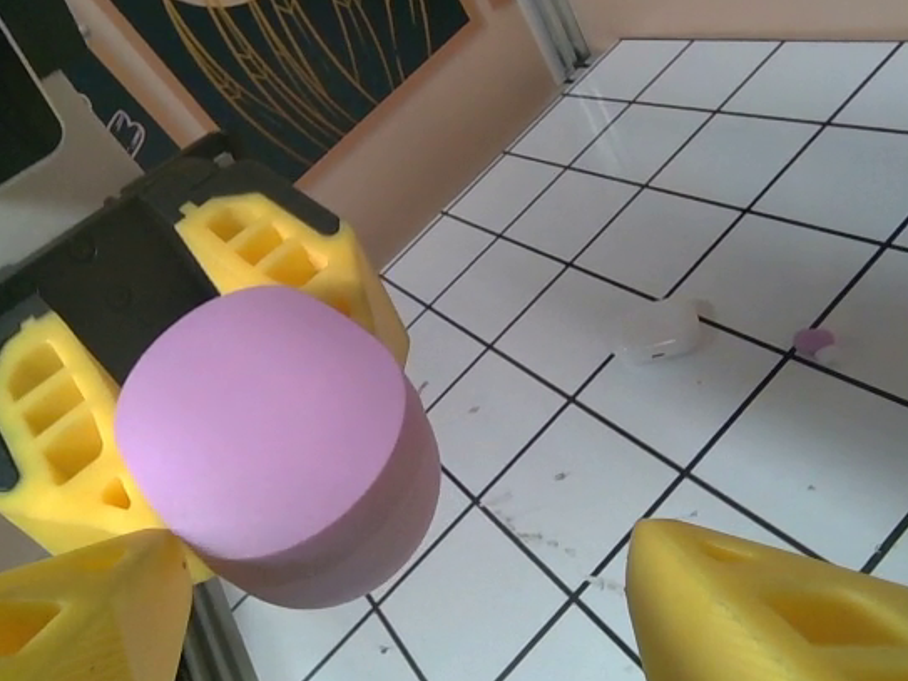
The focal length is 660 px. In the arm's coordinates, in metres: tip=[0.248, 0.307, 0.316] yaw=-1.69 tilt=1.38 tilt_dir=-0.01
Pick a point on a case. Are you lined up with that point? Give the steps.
Case: pixel (278, 442)
Going straight down, the gripper lands at: (408, 558)
Error right in the picture ≈ -0.006 m
Error up in the picture ≈ 0.008 m
Picture right, in the arm's axes = (cos(yaw), sin(yaw)) = (cos(-1.69), sin(-1.69)) = (-0.119, -0.993)
Picture up, in the arm's axes = (-sin(yaw), cos(yaw)) = (0.993, -0.119)
Move = error right × picture right + error up × picture up = -0.006 × (-0.119, -0.993) + 0.008 × (0.993, -0.119) = (0.009, 0.005) m
New position = tip + move = (0.248, 0.307) + (0.009, 0.005) = (0.257, 0.312) m
Length of the move = √(0.009² + 0.005²) = 0.010 m
Lined up (within 0.02 m)? 0.010 < 0.02, so yes
